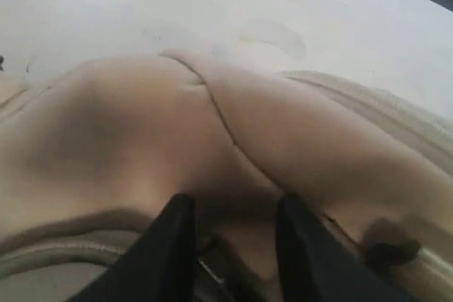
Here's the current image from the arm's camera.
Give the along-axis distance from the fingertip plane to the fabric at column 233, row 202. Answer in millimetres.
5 millimetres

